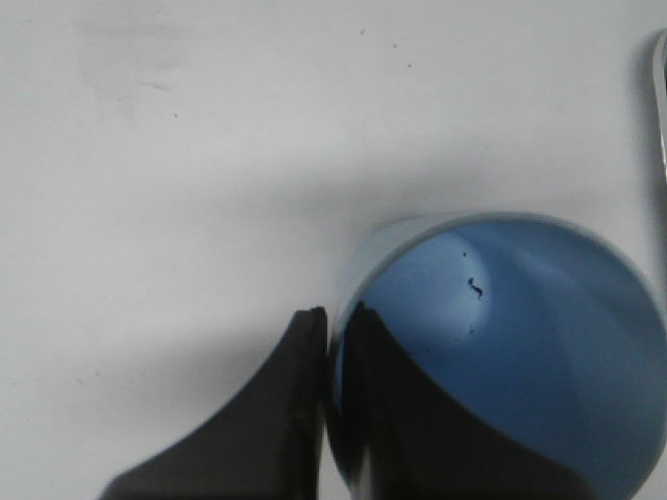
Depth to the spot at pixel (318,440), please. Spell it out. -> Nine centimetres
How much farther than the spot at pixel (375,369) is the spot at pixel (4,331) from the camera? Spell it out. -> Nine centimetres
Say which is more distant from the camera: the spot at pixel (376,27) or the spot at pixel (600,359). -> The spot at pixel (376,27)
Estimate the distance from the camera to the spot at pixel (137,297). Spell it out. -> Nineteen centimetres
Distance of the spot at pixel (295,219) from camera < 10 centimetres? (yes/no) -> No
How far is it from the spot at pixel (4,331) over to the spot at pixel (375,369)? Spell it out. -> Sixteen centimetres
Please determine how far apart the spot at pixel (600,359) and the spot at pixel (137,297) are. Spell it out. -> Fifteen centimetres
